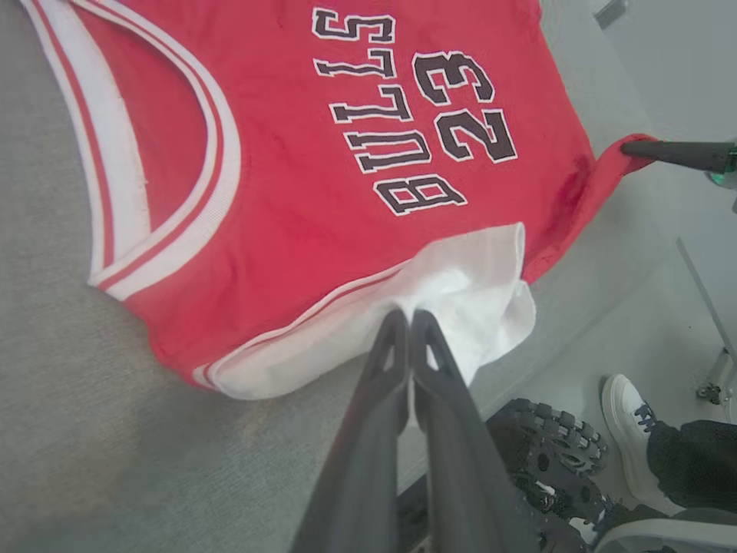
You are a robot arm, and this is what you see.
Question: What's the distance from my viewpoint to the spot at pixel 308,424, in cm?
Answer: 20.0 centimetres.

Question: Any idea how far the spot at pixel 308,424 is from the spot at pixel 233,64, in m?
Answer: 0.199 metres.

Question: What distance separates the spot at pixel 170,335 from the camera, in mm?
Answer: 171 millimetres.

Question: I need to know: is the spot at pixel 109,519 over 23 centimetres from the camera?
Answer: No.

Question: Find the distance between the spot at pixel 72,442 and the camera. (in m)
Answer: 0.151 metres.

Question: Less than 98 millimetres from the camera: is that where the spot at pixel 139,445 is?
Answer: No.

